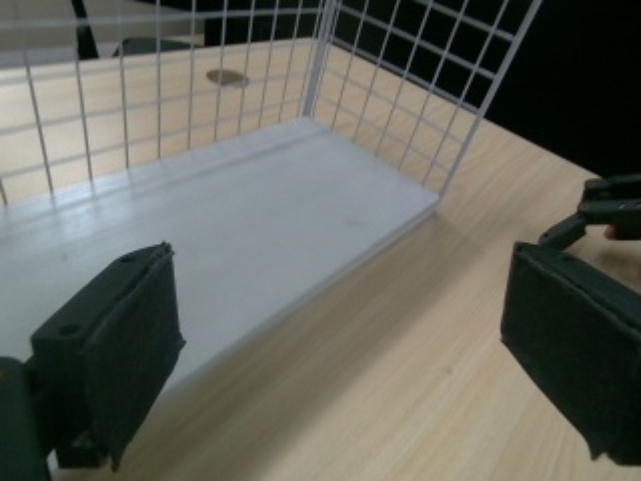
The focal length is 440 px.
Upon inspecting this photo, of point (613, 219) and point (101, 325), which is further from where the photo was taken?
point (613, 219)

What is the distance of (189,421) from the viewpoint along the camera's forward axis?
0.191 m

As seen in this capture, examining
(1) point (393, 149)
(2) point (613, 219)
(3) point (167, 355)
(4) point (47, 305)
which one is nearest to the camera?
(3) point (167, 355)

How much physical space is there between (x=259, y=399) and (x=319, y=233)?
0.390 feet

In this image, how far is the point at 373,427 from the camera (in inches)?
8.31

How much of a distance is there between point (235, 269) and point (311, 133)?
0.628ft

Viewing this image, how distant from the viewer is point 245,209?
292 millimetres

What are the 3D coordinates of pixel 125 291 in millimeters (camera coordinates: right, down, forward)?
(-34, 9, 73)

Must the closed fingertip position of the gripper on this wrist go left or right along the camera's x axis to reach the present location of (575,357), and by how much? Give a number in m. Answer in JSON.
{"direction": "right", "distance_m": 0.040}

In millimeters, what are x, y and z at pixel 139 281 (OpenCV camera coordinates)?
(-33, 8, 78)

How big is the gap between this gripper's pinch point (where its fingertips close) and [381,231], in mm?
198

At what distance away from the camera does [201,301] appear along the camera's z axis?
0.738 ft

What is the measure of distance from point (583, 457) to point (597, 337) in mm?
203

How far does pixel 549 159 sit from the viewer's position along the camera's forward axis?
517 mm

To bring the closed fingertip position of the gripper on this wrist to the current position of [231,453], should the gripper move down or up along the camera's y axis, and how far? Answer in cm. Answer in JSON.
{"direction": "down", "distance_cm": 8.5}

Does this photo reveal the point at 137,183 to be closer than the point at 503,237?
Yes

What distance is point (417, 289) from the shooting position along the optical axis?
0.964 ft

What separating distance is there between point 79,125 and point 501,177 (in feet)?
1.301

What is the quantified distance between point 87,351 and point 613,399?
80 mm

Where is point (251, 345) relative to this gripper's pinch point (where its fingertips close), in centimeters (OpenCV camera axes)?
(-4.1, 4.8, 11.6)

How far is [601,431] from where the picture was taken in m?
0.072

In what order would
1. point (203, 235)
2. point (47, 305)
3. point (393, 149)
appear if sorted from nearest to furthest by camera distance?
1. point (47, 305)
2. point (203, 235)
3. point (393, 149)

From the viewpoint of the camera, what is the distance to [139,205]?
0.894ft

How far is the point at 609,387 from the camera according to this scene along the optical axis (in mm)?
70

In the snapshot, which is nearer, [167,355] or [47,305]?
[167,355]

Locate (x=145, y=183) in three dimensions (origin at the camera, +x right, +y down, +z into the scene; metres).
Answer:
(-0.119, -0.039, 0.290)

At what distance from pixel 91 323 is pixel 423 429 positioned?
194 mm
